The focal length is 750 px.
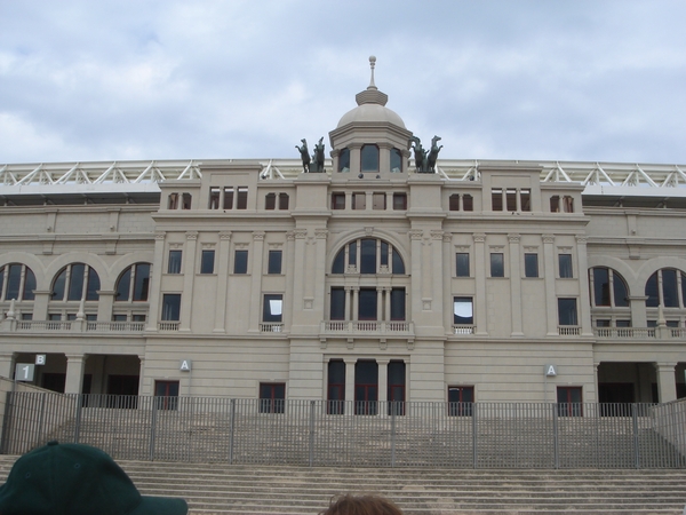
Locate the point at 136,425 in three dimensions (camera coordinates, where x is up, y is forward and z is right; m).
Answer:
(-7.44, 33.47, -9.16)

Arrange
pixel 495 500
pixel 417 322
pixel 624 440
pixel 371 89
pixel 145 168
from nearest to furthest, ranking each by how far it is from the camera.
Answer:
pixel 495 500 → pixel 624 440 → pixel 417 322 → pixel 371 89 → pixel 145 168

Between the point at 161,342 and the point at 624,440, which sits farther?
the point at 161,342

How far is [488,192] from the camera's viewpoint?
54250mm

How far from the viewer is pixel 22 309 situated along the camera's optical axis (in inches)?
2340

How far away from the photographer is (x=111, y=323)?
177ft

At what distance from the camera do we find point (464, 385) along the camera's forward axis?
50781 millimetres

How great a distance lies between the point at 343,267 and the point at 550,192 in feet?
52.3

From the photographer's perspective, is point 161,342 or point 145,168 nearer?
point 161,342

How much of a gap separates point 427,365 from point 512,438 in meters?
17.3

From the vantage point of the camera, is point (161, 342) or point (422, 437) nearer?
point (422, 437)

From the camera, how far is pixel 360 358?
166ft

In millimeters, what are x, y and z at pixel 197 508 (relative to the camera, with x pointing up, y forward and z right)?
(-9005, 27047, -5231)

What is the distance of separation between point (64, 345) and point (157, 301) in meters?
7.37

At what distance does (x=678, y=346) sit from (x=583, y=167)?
101ft

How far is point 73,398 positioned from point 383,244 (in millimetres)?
25432

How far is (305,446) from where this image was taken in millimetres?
32594

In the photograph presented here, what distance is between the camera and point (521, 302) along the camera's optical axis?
5219 centimetres

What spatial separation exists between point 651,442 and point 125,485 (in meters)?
33.8

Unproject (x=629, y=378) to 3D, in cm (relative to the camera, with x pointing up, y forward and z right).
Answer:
(-892, 5575, 2118)

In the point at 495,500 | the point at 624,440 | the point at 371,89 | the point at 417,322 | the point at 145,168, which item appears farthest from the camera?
the point at 145,168

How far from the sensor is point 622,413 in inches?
1412

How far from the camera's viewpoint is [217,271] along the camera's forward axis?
5356 cm
